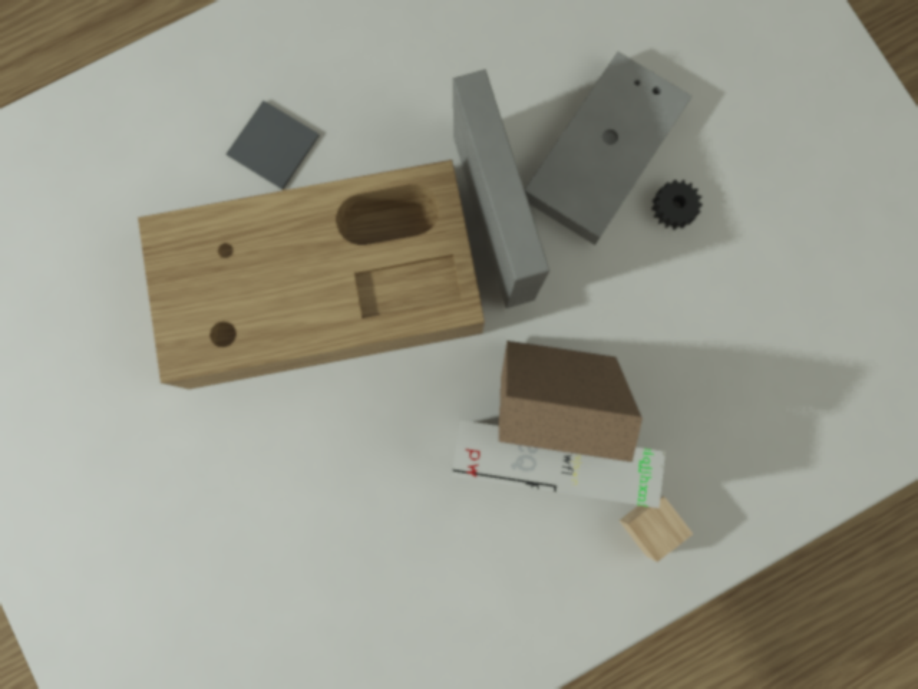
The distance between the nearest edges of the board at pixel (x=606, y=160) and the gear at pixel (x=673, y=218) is 0.016 m.
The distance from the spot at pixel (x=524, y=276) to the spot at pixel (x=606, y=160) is 0.135 m.
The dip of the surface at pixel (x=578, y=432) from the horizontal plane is 25 deg.
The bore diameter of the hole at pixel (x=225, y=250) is 0.010 m.
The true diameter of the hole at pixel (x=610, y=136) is 0.011 m.
